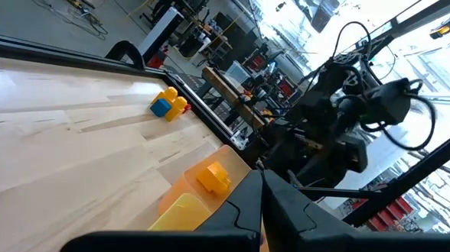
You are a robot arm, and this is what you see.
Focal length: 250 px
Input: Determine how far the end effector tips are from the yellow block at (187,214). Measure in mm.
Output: 216 mm
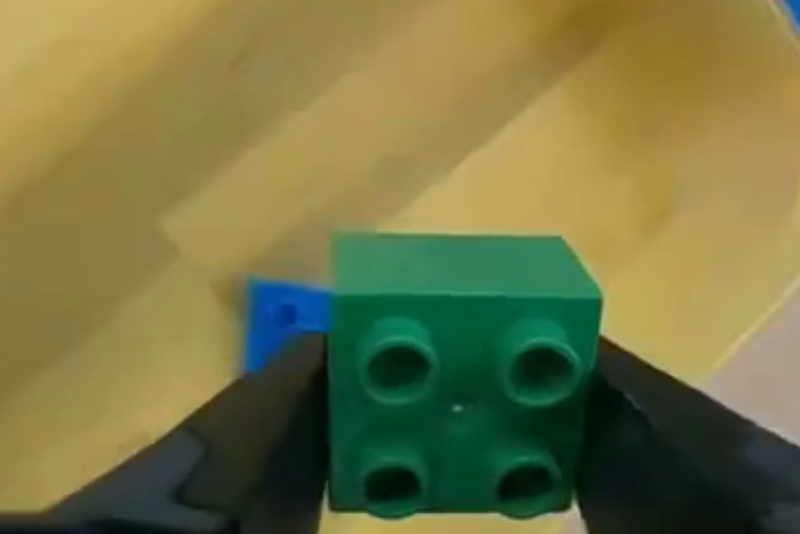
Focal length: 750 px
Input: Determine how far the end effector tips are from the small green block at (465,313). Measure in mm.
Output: 24 mm
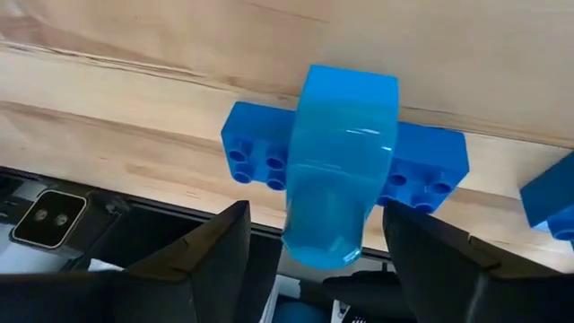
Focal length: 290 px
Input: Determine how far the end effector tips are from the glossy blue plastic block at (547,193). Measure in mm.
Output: 93 mm
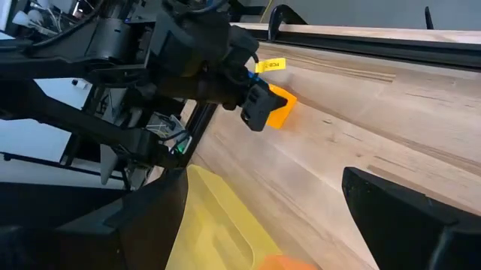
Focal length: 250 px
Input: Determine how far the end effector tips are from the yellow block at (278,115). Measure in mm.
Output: 318 mm
